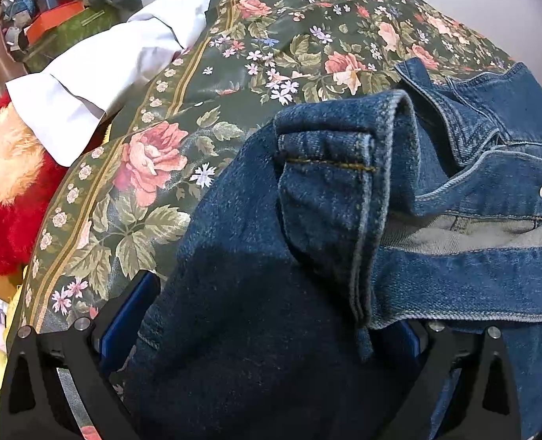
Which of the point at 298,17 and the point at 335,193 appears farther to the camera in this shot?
the point at 298,17

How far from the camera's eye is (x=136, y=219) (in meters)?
0.102

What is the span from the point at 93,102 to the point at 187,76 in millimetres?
111

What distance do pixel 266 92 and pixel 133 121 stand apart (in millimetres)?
110

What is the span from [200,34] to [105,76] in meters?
0.136

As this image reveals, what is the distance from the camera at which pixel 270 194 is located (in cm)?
9.5

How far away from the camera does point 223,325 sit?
0.079 metres

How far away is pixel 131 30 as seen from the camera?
0.224 m

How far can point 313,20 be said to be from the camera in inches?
8.14

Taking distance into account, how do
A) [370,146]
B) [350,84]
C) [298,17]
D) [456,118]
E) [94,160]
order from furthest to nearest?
[298,17] → [350,84] → [94,160] → [456,118] → [370,146]

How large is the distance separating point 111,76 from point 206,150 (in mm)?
200

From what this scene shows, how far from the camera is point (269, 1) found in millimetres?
221

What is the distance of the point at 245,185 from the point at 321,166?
1.31 inches

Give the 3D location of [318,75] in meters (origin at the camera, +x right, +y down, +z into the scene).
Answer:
(0.039, -0.112, 0.164)

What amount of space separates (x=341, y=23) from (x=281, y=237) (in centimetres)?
28.7

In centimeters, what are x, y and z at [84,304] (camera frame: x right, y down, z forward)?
(-8.3, 4.0, 8.1)

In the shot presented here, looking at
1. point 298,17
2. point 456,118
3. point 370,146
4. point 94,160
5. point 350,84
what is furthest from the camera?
point 298,17

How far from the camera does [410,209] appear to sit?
76 millimetres

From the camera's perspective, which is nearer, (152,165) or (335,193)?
(335,193)

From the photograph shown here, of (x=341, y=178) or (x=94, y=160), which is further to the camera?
(x=94, y=160)

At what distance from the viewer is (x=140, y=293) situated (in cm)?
8.4

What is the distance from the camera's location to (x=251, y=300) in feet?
0.268

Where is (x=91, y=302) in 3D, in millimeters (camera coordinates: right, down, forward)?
(-79, 39, 82)
